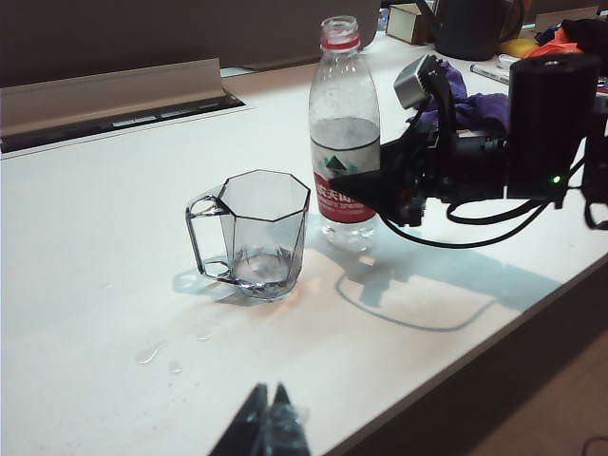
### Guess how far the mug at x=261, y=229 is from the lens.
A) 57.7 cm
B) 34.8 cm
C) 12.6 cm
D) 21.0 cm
B

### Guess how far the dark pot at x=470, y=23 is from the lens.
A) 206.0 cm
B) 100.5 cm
B

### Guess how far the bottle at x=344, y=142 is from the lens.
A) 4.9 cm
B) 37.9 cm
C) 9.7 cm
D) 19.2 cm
B

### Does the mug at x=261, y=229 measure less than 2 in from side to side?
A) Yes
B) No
B

